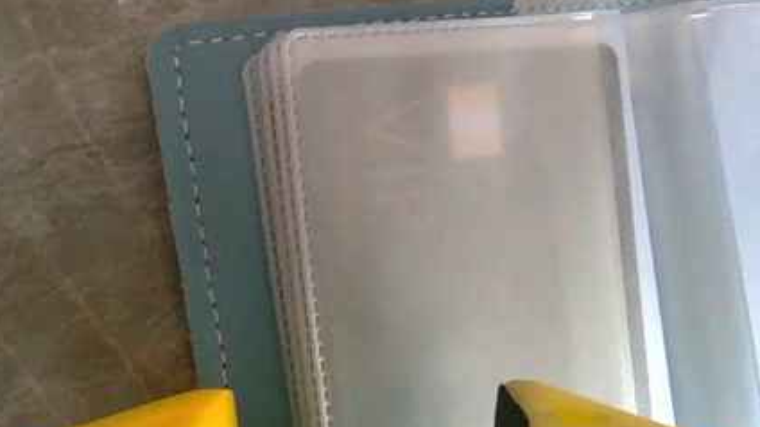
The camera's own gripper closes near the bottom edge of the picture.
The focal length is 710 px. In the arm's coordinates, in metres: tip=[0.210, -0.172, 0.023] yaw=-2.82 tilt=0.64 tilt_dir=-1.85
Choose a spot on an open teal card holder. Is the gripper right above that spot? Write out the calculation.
Open teal card holder: at (194, 266)
Where the gripper would land: (354, 415)
Offset right in the picture: about -0.021 m
Offset up in the picture: about 0.020 m
Picture right, in the arm's axes = (cos(yaw), sin(yaw)) = (cos(-2.82), sin(-2.82)) = (-0.949, -0.316)
Picture up, in the arm's axes = (-sin(yaw), cos(yaw)) = (0.316, -0.949)
Move = offset right * picture right + offset up * picture up = -0.021 * (-0.949, -0.316) + 0.020 * (0.316, -0.949) = (0.026, -0.012) m
Target = tip + move = (0.210, -0.172) + (0.026, -0.012) = (0.236, -0.184) m
Distance to move = sqrt(0.026^2 + (-0.012)^2) = 0.029 m
Lined up (within 0.02 m)? 0.029 >= 0.02, so no
